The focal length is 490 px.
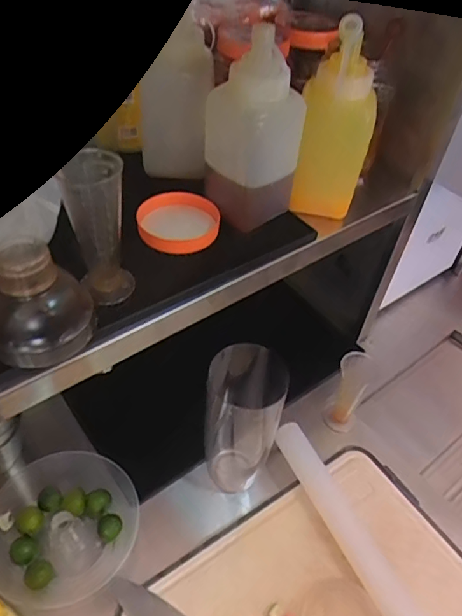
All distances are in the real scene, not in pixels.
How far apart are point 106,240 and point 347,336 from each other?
547 millimetres

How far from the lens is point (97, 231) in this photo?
0.406m

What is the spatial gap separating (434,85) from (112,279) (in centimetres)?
43.3

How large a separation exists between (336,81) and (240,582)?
0.530 metres

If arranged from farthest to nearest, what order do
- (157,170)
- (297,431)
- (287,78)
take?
1. (297,431)
2. (157,170)
3. (287,78)

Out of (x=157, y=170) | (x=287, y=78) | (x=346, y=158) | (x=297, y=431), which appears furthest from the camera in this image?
(x=297, y=431)

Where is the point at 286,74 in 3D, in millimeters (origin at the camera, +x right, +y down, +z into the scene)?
(48, -205, 432)

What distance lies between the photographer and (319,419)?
0.729 meters

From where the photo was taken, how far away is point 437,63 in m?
0.556

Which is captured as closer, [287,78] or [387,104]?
[287,78]

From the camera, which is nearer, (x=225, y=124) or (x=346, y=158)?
(x=225, y=124)

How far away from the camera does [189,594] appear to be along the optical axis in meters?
0.530

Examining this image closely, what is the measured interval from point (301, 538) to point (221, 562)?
10.1cm

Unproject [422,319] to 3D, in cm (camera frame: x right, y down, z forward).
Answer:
(35.7, 2.1, 91.3)

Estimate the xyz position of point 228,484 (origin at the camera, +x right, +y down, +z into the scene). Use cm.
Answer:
(-0.3, 22.7, 63.2)

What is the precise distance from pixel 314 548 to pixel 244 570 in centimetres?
8.9

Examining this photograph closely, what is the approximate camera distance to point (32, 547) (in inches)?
21.43

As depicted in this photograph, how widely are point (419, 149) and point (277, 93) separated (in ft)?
0.949

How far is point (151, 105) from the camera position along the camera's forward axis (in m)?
0.543

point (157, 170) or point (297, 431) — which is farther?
point (297, 431)

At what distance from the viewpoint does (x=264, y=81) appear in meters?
0.429

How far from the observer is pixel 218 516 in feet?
2.466

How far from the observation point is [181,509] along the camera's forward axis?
29.10 inches
